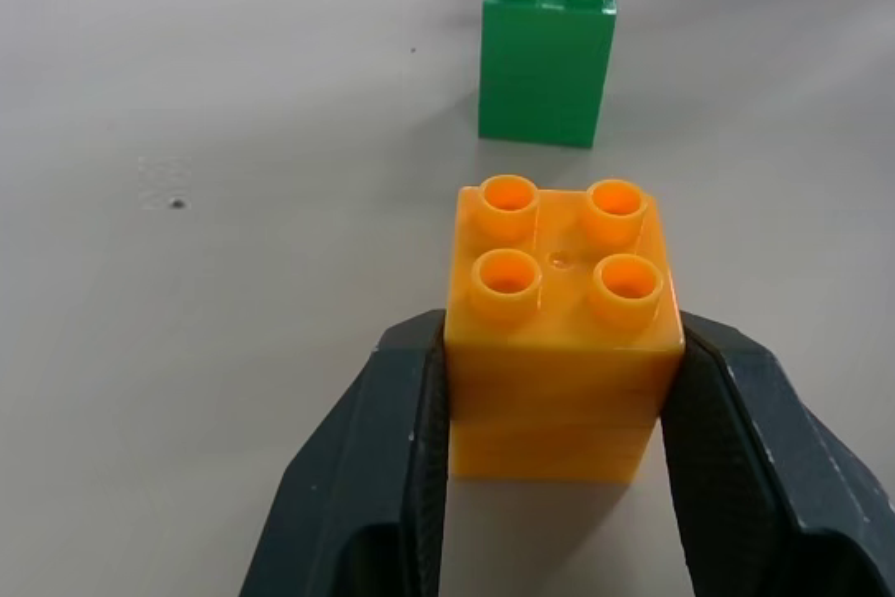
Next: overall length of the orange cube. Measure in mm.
45 millimeters

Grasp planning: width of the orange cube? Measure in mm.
31 millimeters

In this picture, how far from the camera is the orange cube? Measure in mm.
85 millimeters

